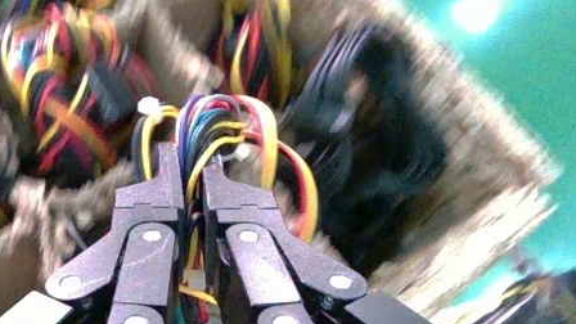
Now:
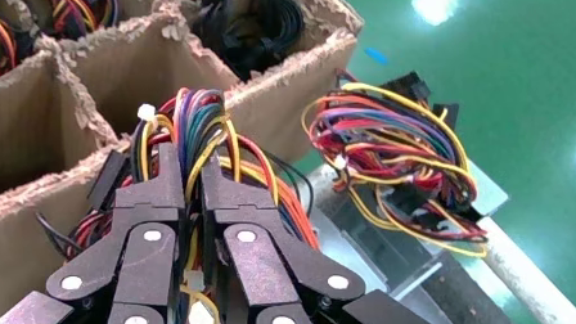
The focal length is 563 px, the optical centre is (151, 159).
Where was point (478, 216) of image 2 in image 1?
out of view
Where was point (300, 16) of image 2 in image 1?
[446, 148]
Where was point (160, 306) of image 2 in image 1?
on the gripper
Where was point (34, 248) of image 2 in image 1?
out of view
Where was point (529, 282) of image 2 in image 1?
out of view
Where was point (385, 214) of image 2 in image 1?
out of view
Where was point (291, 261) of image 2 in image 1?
on the gripper
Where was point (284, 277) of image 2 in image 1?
on the gripper
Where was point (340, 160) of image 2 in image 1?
out of view
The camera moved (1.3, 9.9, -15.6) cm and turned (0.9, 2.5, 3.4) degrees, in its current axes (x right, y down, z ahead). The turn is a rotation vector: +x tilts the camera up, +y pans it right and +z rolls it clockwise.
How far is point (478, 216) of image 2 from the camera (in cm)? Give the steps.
Same point in image 1: out of view, so can't triangulate
Depth ≈ 35.6 cm
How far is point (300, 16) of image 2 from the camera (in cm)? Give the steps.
Same point in image 1: (446, 148)
Lens distortion: small
Without the rotation = (446, 148) rotated by (-0.9, -2.5, -3.4) degrees = (414, 141)
Shift in y = 141 - 16 = 125 px
Pixels from centre = 141 - 159 = -18 px
Depth = (focal length * move down - pixels from centre * move ahead) / shift = (563 * 9.9 - (-18) * (-15.6)) / 125 = (5573.7 - 280.8) / 125 = 5292.9 / 125 = 42.3 cm
